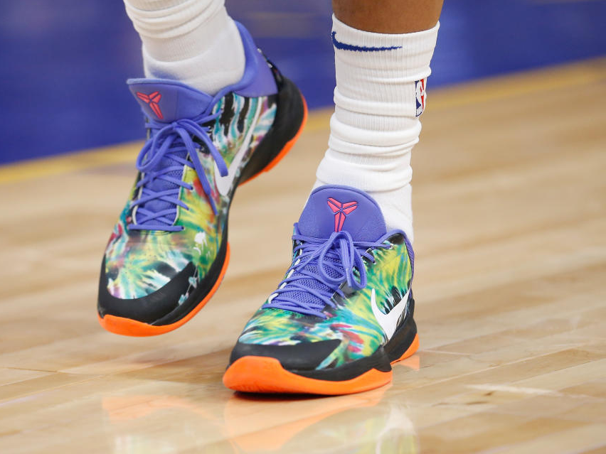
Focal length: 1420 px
What's the camera depth reading for the orange outsole at (300, 384) (feet)?
I'd estimate 3.8 feet.
For a 0.1 feet opening, is the tie-dye sneaker at (192, 192) narrow enough?
no
Distance between the orange outsole at (300, 384) and the white crew sock at (378, 116) please
(in feet)
Approximately 0.9 feet.
